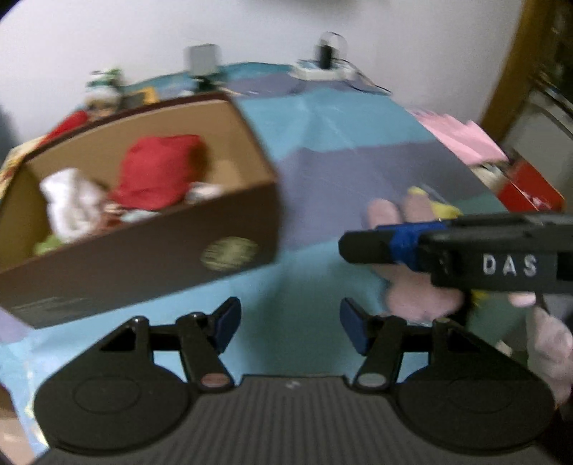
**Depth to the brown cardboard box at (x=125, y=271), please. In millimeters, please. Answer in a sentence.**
The distance from the camera to the brown cardboard box at (x=125, y=271) is 189 mm.

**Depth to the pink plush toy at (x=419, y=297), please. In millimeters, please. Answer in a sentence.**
The distance from the camera to the pink plush toy at (x=419, y=297) is 226 mm.

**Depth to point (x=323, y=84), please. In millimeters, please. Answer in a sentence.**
The distance from the camera to point (x=323, y=84) is 604 mm.

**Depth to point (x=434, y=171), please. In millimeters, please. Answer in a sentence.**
The distance from the camera to point (x=434, y=171) is 422 mm.

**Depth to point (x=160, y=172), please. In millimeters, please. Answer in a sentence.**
The distance from the camera to point (x=160, y=172) is 257 mm.

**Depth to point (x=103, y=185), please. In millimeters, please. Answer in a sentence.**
The distance from the camera to point (x=103, y=185) is 315 mm.

